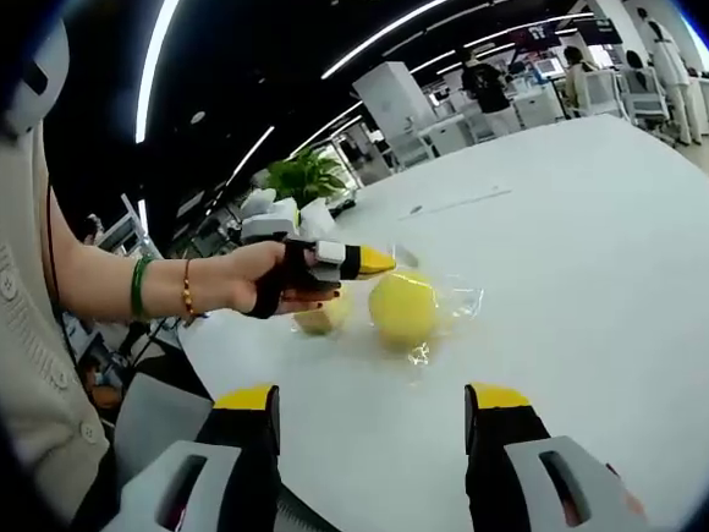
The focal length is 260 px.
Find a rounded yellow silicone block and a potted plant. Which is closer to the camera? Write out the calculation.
Rounded yellow silicone block: pixel (402, 300), depth ~ 26.3 cm
Potted plant: pixel (304, 177), depth ~ 84.1 cm
Comparison: 26.3 < 84.1
Answer: rounded yellow silicone block
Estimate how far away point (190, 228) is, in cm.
502.0
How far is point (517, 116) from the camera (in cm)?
207.0
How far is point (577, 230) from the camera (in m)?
0.254
